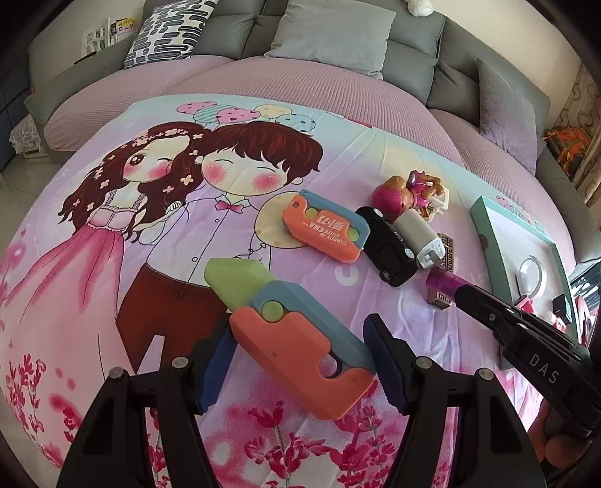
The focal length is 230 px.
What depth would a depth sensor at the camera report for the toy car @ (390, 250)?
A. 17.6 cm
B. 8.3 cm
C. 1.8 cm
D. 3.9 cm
A
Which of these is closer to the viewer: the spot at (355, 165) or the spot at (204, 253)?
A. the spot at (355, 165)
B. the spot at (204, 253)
B
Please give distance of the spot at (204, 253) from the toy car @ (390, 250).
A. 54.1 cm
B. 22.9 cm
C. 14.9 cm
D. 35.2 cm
C
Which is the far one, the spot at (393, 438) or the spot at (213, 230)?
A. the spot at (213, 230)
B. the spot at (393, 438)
A
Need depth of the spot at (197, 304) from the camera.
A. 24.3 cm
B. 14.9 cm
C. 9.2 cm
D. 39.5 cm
B
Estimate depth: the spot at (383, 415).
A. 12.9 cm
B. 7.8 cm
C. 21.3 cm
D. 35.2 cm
A
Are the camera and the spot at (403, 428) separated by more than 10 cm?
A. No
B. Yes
B
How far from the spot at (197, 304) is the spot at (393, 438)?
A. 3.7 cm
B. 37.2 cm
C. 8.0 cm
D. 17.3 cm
D
